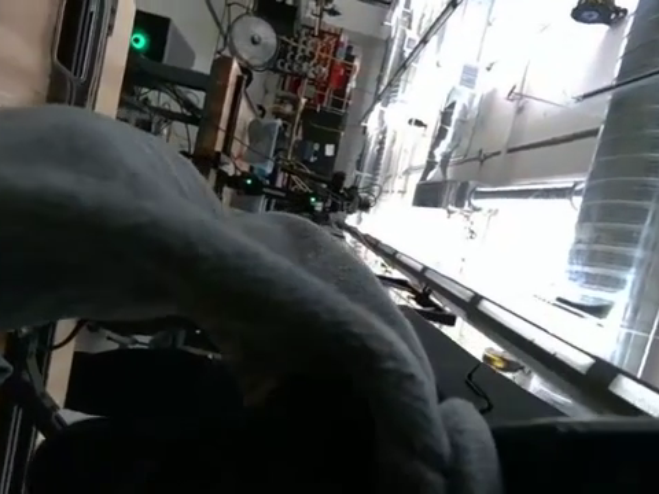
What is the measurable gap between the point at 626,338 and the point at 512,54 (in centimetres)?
274.7

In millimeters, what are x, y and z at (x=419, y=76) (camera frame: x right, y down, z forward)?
(1036, -1962, 5060)

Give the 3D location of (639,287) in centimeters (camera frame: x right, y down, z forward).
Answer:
(144.6, 18.9, 197.8)

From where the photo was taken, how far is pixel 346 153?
520.7 cm

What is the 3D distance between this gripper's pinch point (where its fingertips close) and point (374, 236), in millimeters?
5379

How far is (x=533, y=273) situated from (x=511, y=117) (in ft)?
5.169

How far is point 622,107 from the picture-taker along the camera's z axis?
212.2cm

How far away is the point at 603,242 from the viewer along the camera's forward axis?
2165mm

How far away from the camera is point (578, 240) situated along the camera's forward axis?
233.8 cm

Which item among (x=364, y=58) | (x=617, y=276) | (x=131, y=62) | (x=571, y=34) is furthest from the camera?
(x=364, y=58)

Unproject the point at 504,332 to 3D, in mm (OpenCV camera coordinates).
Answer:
(936, 459, 2316)

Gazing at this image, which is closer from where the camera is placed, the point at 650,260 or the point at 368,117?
the point at 650,260

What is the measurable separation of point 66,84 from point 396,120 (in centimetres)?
487.9

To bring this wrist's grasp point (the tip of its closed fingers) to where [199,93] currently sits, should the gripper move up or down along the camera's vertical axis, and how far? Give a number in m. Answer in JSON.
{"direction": "up", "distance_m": 0.628}

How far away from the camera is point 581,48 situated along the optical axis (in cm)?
299.9

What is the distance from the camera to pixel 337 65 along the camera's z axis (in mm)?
5035

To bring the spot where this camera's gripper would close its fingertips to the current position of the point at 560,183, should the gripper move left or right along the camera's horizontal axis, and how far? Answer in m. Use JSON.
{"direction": "right", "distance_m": 1.559}

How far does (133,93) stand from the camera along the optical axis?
1.969 metres

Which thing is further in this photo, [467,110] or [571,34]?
[467,110]

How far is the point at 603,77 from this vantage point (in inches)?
109.52

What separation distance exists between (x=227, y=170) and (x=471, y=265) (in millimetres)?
2393

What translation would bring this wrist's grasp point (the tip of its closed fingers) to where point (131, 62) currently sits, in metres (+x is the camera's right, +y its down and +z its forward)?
(-0.787, -0.739, 1.665)

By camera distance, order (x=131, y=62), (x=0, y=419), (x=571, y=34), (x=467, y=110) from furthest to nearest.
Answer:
(x=467, y=110)
(x=571, y=34)
(x=131, y=62)
(x=0, y=419)

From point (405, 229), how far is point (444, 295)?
79.18 inches

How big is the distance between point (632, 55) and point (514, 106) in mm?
1636

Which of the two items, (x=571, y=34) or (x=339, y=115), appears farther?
(x=339, y=115)

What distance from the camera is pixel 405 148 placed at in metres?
5.195
